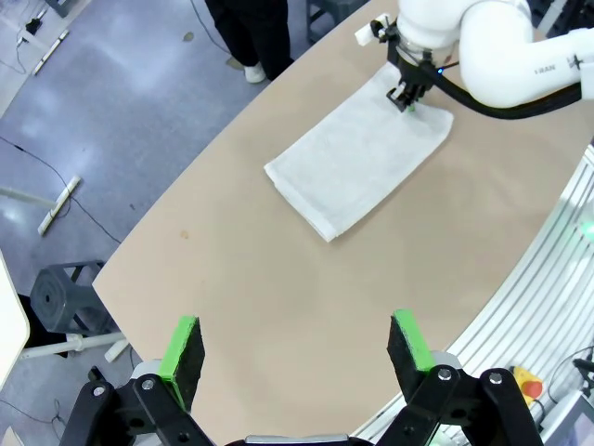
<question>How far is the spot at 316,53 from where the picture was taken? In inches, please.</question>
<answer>26.0 inches</answer>
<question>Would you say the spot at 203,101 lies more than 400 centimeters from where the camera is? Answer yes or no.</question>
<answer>no</answer>
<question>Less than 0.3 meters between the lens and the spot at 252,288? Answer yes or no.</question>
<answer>no</answer>
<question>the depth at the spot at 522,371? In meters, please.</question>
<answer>0.567 meters</answer>
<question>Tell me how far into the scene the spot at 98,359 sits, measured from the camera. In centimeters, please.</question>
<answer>158.8 centimeters</answer>
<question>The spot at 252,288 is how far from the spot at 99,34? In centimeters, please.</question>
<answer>259.0 centimeters</answer>
